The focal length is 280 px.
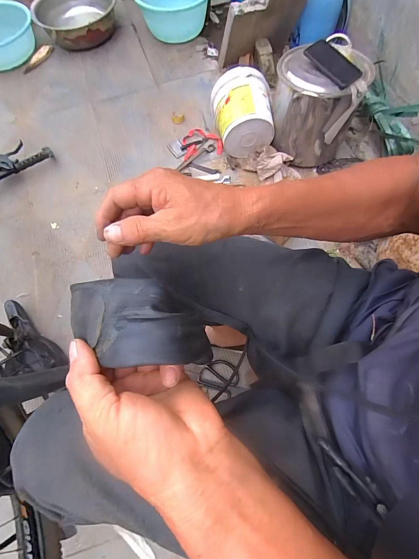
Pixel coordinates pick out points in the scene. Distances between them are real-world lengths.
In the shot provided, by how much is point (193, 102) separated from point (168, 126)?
15.5cm

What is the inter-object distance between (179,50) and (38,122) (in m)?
0.71

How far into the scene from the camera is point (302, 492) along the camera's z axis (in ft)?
0.84

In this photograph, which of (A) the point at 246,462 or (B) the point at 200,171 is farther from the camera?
(B) the point at 200,171

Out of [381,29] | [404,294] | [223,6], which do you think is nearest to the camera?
[404,294]

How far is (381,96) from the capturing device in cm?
93.7

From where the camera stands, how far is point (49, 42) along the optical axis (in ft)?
4.07

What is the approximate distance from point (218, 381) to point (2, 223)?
87.1 centimetres

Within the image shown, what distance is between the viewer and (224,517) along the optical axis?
6.02 inches

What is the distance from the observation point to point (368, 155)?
1006mm

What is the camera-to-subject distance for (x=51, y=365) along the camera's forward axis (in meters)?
0.73

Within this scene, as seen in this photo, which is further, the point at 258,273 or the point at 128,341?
the point at 258,273

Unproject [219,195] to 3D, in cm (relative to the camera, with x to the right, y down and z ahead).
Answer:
(0.9, -7.1, 23.4)

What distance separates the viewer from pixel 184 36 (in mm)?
1256

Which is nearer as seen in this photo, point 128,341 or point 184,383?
point 128,341

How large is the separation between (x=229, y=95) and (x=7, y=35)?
1.03m

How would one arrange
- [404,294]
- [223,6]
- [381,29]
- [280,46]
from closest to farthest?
[404,294] → [381,29] → [280,46] → [223,6]

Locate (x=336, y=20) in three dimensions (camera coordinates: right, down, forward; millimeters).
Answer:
(459, -936, 1012)

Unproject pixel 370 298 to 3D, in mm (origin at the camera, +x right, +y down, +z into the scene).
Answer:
(205, 24, 353)

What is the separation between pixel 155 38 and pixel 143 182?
57.84 inches

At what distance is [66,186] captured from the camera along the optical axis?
101.3cm

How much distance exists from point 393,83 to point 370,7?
264 mm

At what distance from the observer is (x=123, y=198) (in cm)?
23.6
